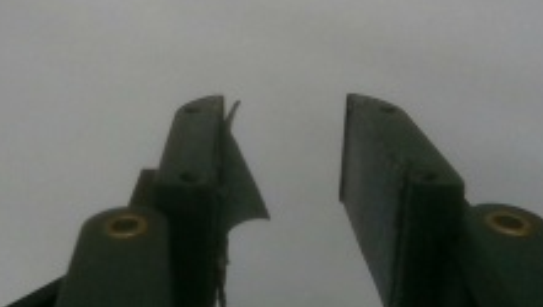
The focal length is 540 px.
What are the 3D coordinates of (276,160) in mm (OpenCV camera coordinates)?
(1, 2, 183)

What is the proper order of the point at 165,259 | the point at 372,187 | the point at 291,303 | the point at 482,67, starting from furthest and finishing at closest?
the point at 482,67, the point at 291,303, the point at 372,187, the point at 165,259

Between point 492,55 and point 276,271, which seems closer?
point 276,271

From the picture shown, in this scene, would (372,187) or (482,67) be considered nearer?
(372,187)

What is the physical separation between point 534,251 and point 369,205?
0.03 meters

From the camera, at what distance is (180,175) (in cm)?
7.8

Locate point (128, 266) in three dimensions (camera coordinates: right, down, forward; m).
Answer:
(-0.017, 0.013, 0.064)

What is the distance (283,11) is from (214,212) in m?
0.14

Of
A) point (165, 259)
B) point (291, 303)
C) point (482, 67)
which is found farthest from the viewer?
point (482, 67)

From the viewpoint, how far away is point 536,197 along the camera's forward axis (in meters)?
0.17

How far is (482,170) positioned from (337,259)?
5.6cm

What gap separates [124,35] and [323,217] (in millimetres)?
106

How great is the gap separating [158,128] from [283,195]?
0.05 meters

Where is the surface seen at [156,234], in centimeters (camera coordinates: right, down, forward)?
(-1.5, 1.1, 7.0)

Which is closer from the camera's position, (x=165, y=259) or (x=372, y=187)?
(x=165, y=259)

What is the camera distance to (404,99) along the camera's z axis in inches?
7.48

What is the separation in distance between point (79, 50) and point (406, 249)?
0.17m

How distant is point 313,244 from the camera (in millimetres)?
171

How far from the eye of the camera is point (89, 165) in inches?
7.29

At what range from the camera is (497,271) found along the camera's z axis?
0.06 m

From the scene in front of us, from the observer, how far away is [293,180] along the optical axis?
0.18 meters

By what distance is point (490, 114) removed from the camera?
0.19 m

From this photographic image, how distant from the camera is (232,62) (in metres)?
0.20
